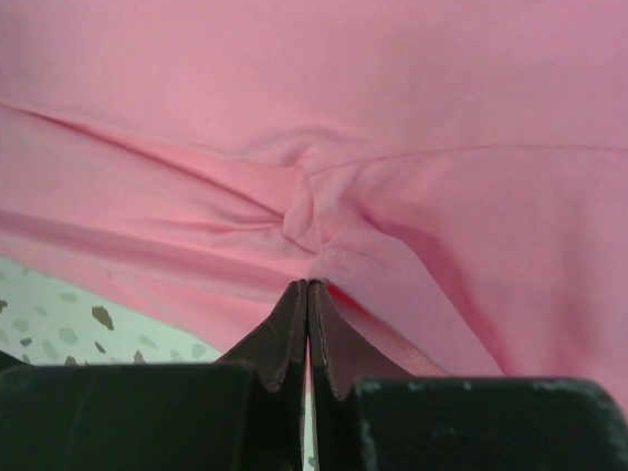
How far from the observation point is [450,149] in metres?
0.17

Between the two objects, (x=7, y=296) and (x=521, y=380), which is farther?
(x=7, y=296)

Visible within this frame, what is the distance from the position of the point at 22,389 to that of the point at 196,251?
199mm

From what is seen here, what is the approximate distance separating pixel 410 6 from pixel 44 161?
0.730ft

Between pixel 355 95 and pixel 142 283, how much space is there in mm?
164

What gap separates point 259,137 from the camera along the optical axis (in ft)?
0.64

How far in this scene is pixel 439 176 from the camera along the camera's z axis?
172mm

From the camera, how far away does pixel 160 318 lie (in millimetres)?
265

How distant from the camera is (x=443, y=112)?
161 millimetres

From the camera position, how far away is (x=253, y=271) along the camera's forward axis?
0.22 m

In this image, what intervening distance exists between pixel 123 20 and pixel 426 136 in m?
0.15

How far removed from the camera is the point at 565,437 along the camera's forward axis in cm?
3.1

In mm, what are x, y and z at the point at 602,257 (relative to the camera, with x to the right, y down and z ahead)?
(108, 8, 162)

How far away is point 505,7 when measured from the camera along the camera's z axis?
137mm

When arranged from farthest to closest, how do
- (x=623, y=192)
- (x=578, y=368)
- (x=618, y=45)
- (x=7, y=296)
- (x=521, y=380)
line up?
(x=7, y=296)
(x=578, y=368)
(x=623, y=192)
(x=618, y=45)
(x=521, y=380)

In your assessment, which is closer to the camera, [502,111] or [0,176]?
[502,111]

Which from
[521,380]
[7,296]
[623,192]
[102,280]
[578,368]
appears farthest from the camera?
[7,296]

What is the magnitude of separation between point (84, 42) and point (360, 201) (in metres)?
0.16

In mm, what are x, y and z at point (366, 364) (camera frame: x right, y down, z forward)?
(10, 24, 80)

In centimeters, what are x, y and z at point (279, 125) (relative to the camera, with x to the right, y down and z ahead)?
(-1.5, -4.8, 18.9)

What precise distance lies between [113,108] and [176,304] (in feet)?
0.36

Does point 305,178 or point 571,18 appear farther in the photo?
point 305,178

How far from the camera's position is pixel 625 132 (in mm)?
143
